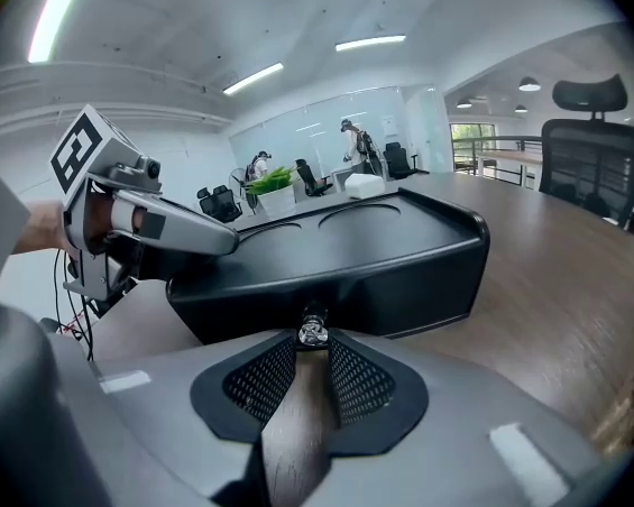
The small metal knob at (311, 332) lies at roughly 10.4 cm from the camera.
Relative to the camera, the spot at (447, 176) sits at a depth of 53.0 cm.
From the lens, the spot at (231, 150) is about 388.8 cm away.
The depth of the spot at (265, 356) is 7.7 cm.
Measured point to point, the small metal knob at (311, 332) and the spot at (265, 356) are 3.5 cm apart.
